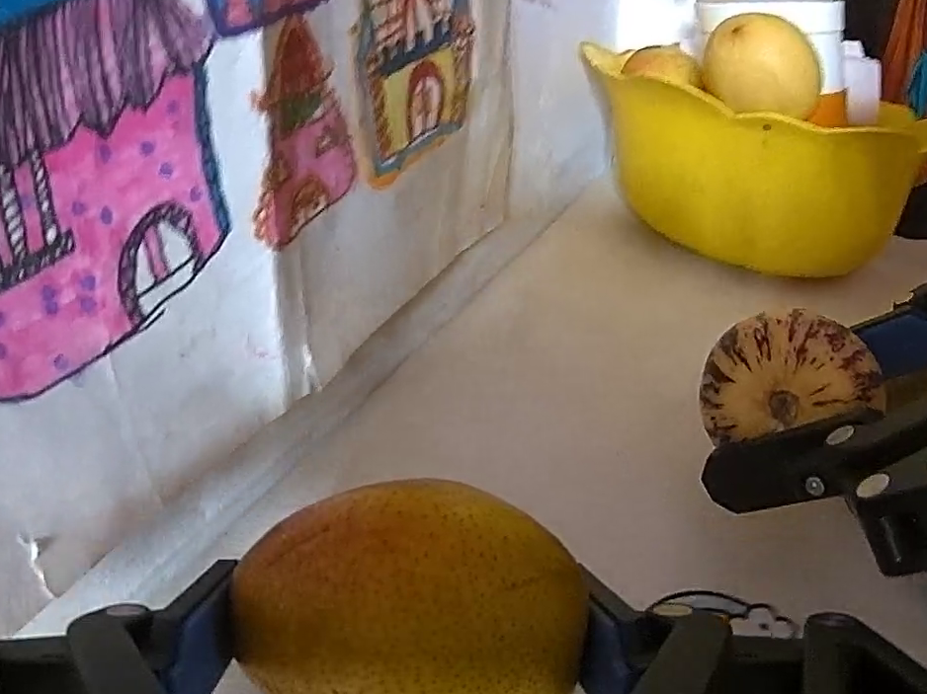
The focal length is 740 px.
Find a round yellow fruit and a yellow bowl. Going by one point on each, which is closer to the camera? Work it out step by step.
Round yellow fruit: pixel (416, 621), depth ~ 10.7 cm
Yellow bowl: pixel (767, 193), depth ~ 30.4 cm
Compare the depths: 10.7 < 30.4
Closer: round yellow fruit
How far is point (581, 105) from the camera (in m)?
0.396
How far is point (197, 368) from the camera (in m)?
0.168
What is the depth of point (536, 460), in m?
0.236
